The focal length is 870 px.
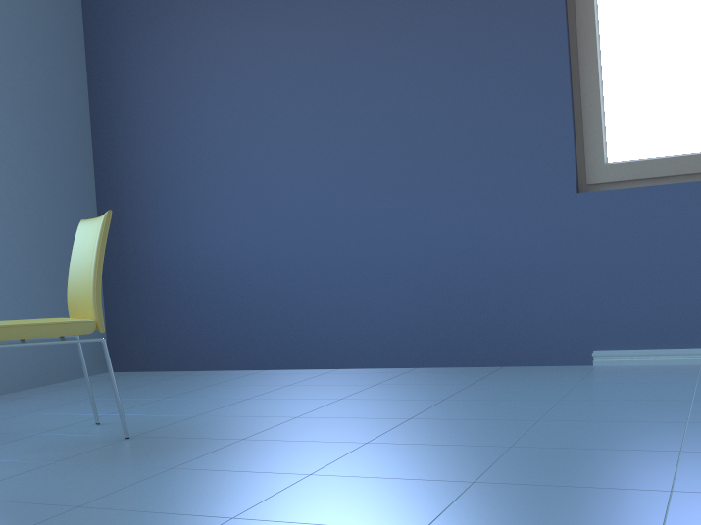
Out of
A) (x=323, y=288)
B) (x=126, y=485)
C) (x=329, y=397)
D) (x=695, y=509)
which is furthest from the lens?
(x=323, y=288)

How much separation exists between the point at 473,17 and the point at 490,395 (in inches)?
66.8

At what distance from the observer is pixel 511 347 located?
376cm

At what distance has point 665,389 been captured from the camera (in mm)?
2918

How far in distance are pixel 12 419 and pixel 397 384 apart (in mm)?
1468

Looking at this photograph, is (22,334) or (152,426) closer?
(22,334)

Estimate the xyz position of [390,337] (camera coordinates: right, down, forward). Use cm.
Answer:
(18, 34, 397)

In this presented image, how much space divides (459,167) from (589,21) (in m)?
0.79

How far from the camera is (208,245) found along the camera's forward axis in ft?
14.2

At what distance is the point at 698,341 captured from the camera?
3.47 meters

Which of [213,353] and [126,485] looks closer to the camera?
[126,485]

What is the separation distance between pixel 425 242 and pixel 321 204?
54 cm

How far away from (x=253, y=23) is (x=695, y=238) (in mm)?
2228

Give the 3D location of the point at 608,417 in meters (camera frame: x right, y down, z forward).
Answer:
(0.73, 0.44, 2.49)

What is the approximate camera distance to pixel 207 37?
4313 millimetres

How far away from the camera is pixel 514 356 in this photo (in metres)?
3.75

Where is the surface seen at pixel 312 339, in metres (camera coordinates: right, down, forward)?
(-0.18, 0.37, 4.12)

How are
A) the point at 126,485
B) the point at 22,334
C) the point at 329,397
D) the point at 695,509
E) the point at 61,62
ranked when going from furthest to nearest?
the point at 61,62 > the point at 329,397 > the point at 22,334 > the point at 126,485 > the point at 695,509

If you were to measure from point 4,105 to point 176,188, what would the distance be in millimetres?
908

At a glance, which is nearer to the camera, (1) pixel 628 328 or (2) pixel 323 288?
(1) pixel 628 328

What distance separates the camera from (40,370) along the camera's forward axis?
414cm

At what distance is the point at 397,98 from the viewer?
3.93 metres

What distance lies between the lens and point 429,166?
12.7ft
